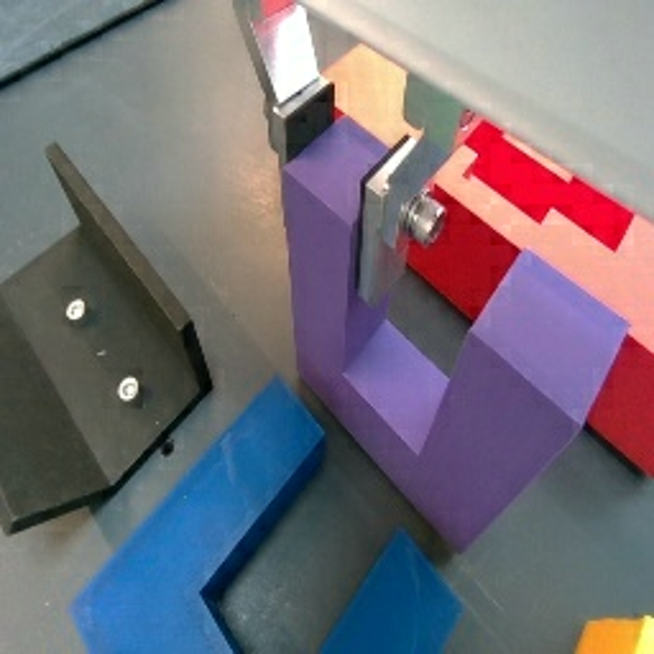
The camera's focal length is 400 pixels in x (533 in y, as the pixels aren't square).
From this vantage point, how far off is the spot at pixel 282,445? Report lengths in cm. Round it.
16 cm
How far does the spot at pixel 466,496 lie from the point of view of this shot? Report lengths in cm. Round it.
15 cm
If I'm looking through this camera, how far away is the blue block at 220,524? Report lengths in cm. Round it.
15 cm
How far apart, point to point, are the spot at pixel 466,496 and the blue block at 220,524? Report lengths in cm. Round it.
9 cm
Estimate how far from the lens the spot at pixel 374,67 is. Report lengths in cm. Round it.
23 cm
